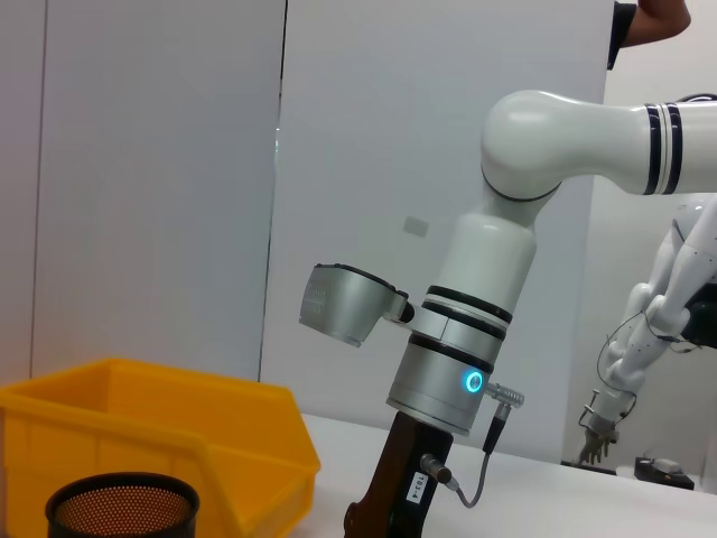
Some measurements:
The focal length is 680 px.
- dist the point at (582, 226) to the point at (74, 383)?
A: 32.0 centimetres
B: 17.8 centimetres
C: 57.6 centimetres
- C
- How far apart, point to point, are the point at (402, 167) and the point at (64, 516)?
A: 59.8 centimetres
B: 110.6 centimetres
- A
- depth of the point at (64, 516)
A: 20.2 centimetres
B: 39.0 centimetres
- B
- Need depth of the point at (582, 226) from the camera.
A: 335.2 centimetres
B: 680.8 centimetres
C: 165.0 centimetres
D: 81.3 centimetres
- D
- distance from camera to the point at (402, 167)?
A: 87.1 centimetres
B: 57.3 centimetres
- A
